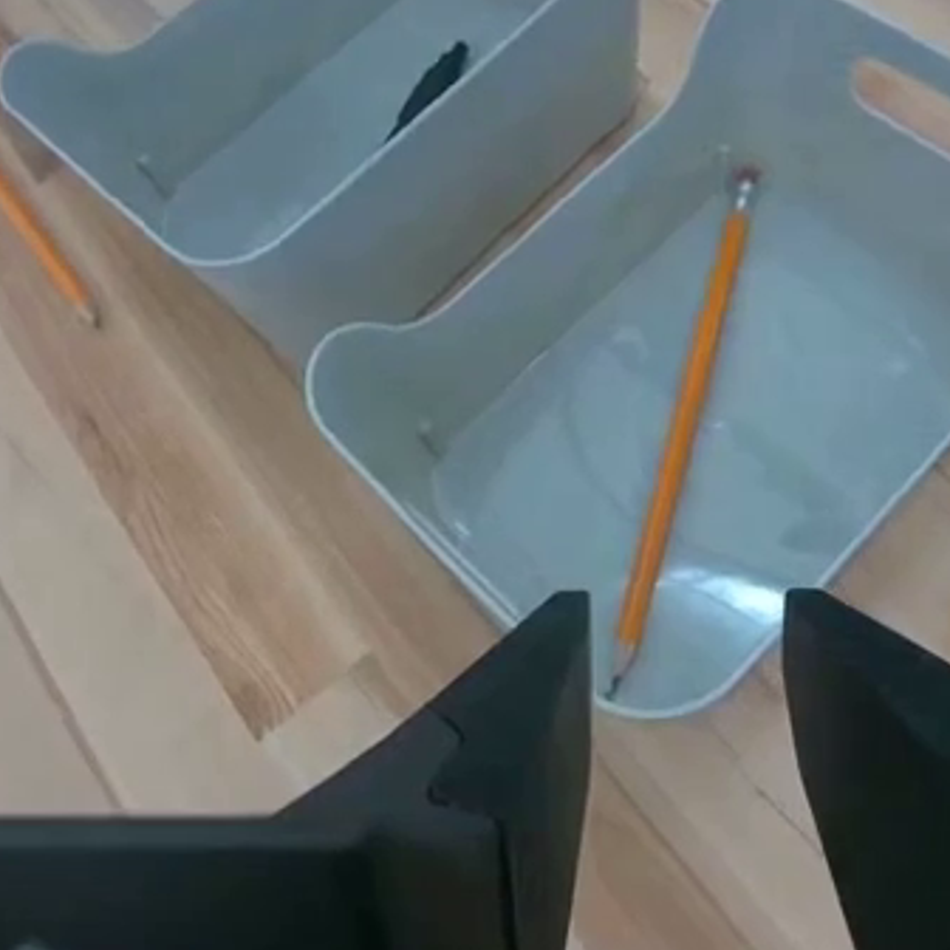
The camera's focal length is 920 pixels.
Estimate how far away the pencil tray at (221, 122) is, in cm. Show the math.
Real span ≈ 20.3 cm
Edges: (131, 217), (633, 18)
Span in the image = √((633 - 131)² + (217 - 18)²) = 540 px
Depth = focal length × real span / span in the image = 920 × 20.3 / 540 = 34.6 cm
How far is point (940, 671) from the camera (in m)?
0.082
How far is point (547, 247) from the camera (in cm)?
28.7
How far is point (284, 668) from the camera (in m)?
0.292
